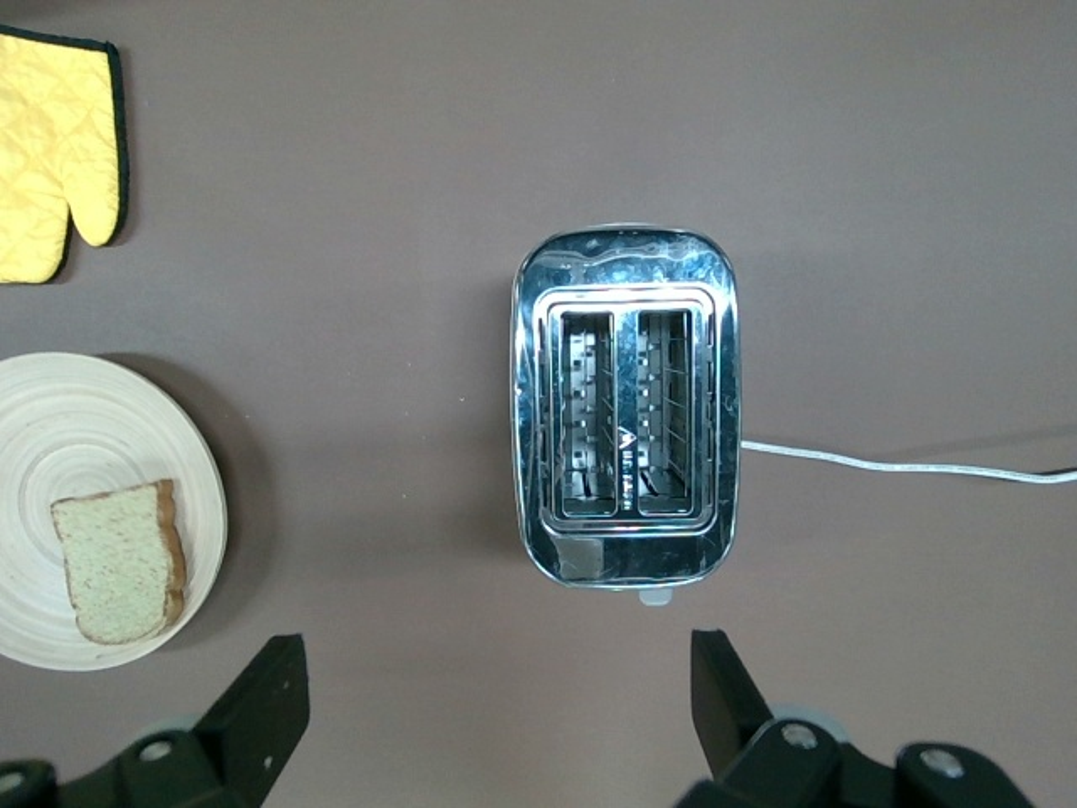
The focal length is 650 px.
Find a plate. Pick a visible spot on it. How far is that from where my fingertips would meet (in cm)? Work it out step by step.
Where the fingertips would meet: pixel (499, 643), depth ≈ 16.4 cm
Plate: pixel (88, 428), depth ≈ 61.6 cm
Forward = object depth - fingertip depth = 61.6 - 16.4 = 45.2 cm
Right of the fingertips ≈ -42.3 cm
Down from the fingertips ≈ -3.9 cm
Straight-line distance = sqrt(forward^2 + right^2 + down^2) = sqrt(45.2^2 + (-42.3)^2 + (-3.9)^2) = 62.0 cm
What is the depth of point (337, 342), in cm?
62.2
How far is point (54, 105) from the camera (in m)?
0.590
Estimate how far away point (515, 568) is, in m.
0.639
